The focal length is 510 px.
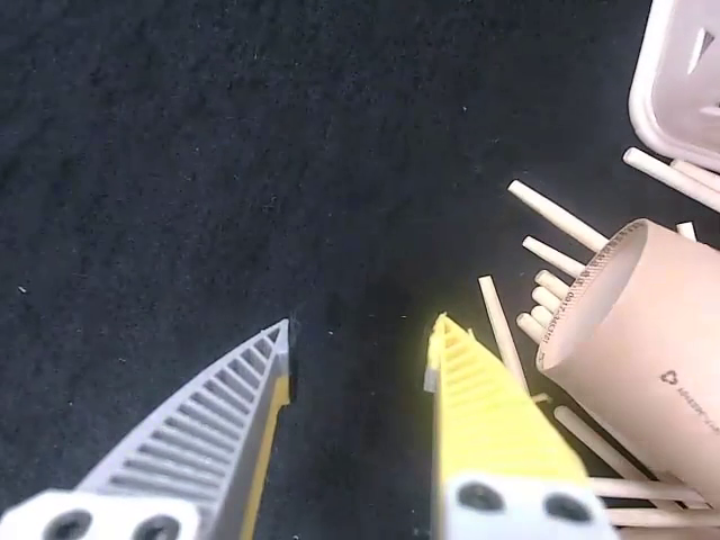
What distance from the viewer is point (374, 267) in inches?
7.10

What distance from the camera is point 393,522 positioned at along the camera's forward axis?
17.7 centimetres

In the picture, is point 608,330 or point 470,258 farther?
point 470,258

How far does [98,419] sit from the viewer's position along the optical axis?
173 mm

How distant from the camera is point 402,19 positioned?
0.186 m

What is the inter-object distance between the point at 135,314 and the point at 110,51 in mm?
91

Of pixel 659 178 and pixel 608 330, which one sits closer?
pixel 608 330

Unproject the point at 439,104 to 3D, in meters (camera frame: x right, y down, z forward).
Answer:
(0.033, -0.057, 0.185)

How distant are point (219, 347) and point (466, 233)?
9.5cm

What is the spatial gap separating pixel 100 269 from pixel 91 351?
0.028 m

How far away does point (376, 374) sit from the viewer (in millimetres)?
179

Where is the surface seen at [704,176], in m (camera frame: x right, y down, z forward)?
(0.130, -0.032, 0.186)

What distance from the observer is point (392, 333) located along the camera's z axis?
0.590ft

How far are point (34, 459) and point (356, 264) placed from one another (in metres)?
0.126

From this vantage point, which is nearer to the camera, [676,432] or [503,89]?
[676,432]

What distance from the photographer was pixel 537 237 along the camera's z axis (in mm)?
184

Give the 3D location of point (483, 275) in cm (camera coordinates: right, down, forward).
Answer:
(4.9, 0.4, 18.3)

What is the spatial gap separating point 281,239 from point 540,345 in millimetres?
96

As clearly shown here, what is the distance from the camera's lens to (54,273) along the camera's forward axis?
174 mm

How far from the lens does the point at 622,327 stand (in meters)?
0.130

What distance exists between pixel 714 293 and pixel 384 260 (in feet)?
0.312
